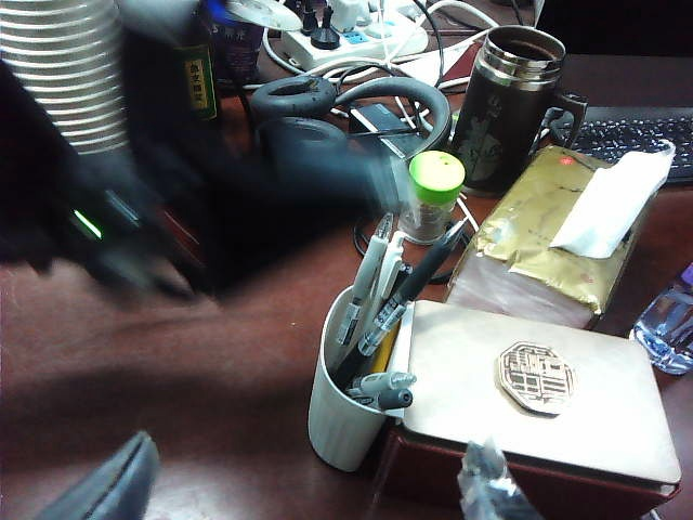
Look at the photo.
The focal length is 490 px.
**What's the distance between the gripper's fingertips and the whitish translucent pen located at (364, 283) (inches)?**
8.0 inches

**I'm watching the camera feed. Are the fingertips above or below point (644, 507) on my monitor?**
Above

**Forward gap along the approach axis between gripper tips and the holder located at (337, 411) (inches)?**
5.1 inches

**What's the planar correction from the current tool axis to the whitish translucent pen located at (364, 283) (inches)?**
0.5 inches to the right, 3.4 inches down

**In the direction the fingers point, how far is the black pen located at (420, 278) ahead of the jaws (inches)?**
6.9 inches

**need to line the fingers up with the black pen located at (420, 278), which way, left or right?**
Right

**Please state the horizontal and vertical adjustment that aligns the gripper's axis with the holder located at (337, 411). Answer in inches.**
0.1 inches to the left, 5.4 inches down

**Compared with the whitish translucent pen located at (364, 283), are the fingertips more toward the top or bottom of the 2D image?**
Bottom

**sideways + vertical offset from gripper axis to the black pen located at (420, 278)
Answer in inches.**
1.8 inches to the right, 3.0 inches down

